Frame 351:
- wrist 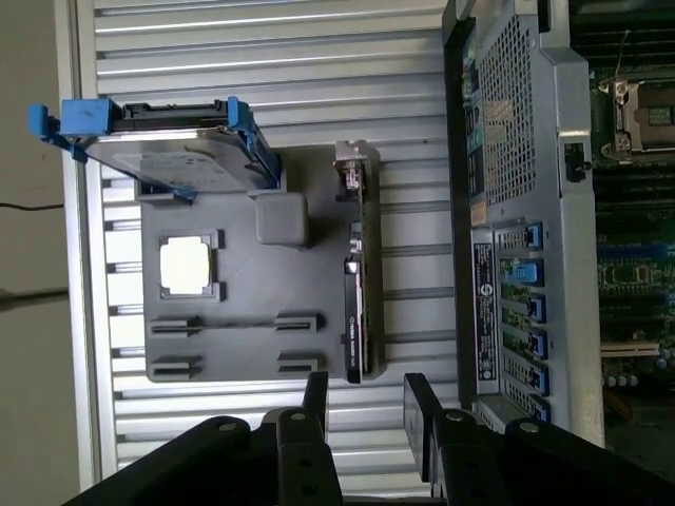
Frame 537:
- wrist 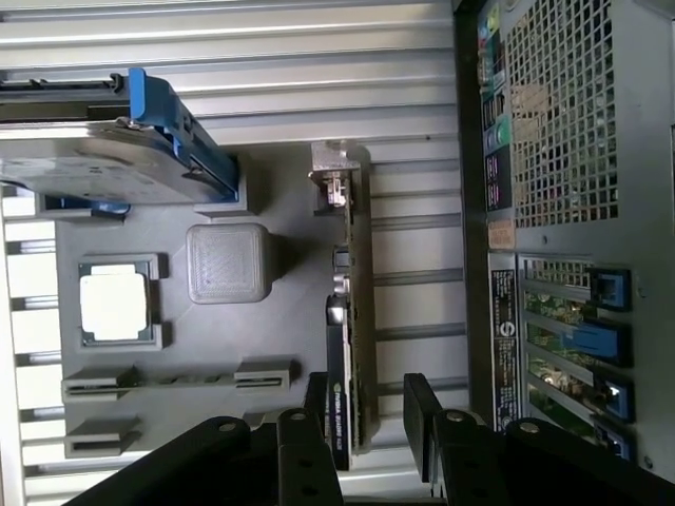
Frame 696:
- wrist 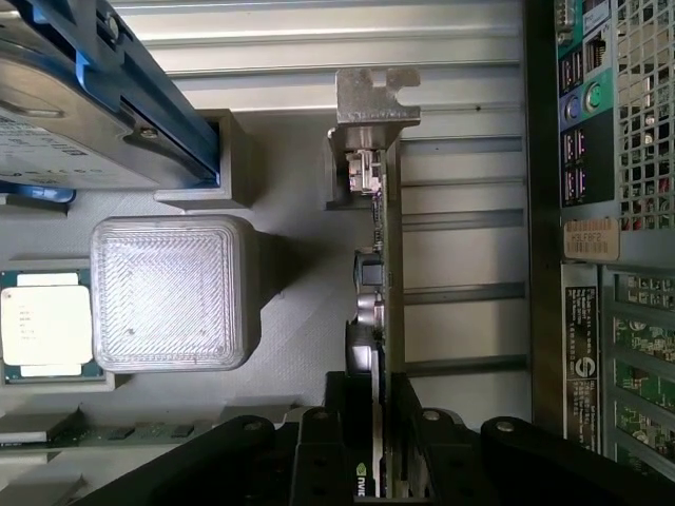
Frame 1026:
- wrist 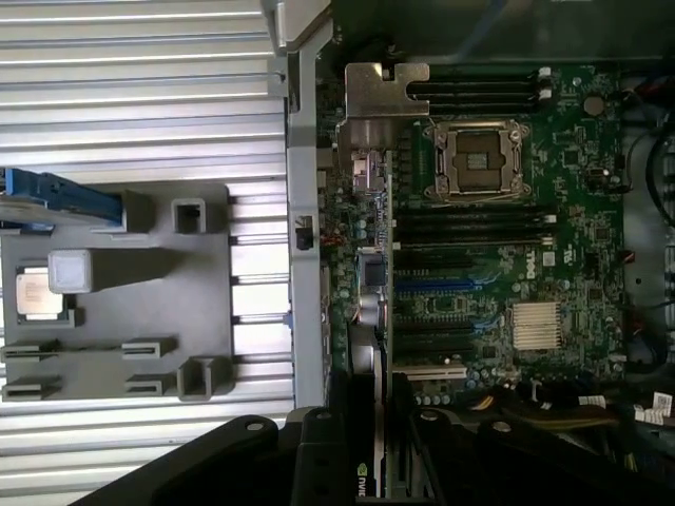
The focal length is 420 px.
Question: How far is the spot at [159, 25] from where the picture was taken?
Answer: 40.2 centimetres

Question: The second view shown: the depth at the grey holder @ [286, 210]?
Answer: 28.7 centimetres

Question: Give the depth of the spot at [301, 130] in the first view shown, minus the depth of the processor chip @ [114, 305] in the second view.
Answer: 11.1 centimetres

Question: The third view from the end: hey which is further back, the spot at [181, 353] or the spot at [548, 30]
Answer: the spot at [181, 353]

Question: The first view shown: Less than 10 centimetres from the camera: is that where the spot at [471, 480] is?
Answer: yep

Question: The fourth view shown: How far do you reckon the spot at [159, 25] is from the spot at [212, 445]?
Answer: 43.3 centimetres

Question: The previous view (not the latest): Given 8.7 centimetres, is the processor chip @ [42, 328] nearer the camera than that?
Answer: nope

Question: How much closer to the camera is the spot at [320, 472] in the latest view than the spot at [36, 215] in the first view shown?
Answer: 115.8 centimetres

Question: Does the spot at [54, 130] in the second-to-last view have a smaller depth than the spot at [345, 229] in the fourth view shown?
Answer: yep

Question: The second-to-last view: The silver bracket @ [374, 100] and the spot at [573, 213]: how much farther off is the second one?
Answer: 7.7 centimetres

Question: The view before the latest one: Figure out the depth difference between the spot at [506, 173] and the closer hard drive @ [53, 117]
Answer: 11.6 centimetres

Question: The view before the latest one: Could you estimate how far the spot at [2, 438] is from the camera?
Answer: 18.7 centimetres

